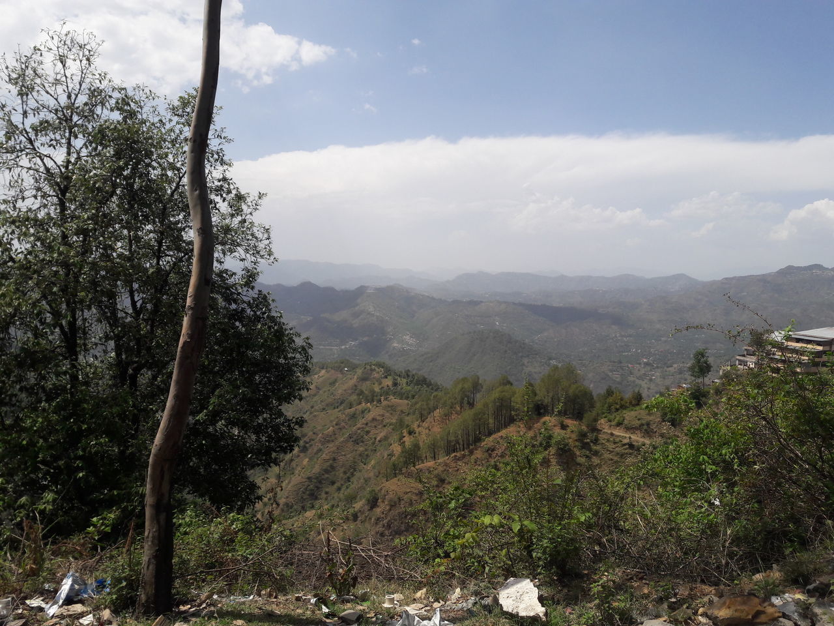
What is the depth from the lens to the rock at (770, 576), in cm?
354.1
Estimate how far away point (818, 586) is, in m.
3.177
